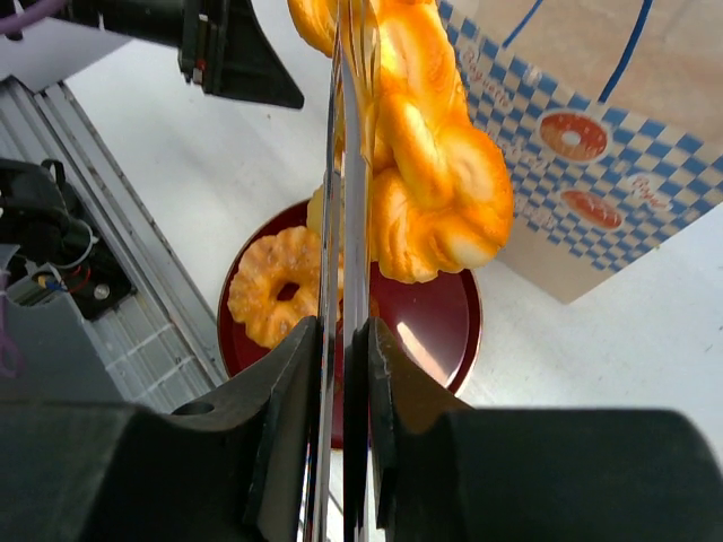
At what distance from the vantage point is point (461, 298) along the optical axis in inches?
20.65

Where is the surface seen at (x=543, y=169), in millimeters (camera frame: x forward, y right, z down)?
(356, 147, -87)

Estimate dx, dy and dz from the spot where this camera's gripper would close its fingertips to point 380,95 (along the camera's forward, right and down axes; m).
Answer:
(0.025, 0.014, -0.089)

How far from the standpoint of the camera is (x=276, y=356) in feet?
0.35

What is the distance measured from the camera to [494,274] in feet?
1.76

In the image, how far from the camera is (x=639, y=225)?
34.3cm

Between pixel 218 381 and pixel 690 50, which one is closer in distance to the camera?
pixel 690 50

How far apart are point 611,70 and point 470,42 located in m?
0.20

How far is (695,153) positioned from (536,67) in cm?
11.2

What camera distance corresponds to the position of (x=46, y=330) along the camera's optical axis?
54.9 cm

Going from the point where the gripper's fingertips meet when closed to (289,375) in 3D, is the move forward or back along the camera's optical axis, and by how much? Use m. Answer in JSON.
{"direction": "back", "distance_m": 0.056}

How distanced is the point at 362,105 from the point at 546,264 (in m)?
0.38

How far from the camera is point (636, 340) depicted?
1.654ft

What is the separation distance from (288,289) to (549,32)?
1.246ft

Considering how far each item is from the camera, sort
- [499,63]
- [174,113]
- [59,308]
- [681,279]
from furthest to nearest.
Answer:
[174,113] → [59,308] → [681,279] → [499,63]

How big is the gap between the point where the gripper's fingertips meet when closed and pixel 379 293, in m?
0.38

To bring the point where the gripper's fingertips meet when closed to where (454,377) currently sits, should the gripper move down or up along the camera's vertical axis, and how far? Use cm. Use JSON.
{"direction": "down", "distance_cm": 9.6}

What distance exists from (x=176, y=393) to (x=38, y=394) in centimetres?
17.0

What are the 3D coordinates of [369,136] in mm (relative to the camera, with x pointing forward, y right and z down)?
(163, 3, -52)

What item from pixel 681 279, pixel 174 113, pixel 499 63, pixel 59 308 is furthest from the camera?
pixel 174 113

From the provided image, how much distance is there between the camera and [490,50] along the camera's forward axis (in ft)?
0.99

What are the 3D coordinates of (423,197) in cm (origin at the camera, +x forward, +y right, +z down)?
(18.6, 2.6, -3.4)

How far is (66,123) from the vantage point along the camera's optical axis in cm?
65.1

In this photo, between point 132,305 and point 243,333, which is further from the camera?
point 132,305

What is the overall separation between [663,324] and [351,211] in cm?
51.4

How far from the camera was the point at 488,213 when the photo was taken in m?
0.18

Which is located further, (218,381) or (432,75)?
(218,381)
